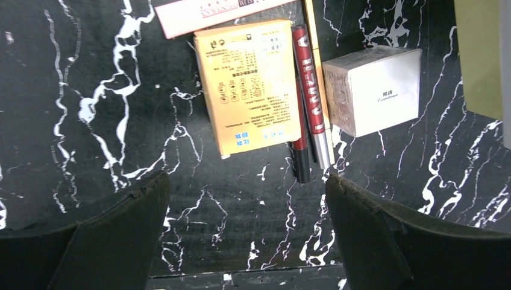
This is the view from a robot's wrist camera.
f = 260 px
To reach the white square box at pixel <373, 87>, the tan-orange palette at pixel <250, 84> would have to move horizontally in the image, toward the right.
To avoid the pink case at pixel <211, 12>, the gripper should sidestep right.
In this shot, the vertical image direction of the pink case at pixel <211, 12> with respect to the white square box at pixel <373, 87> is up.
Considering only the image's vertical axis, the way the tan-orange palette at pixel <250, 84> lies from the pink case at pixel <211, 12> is down.
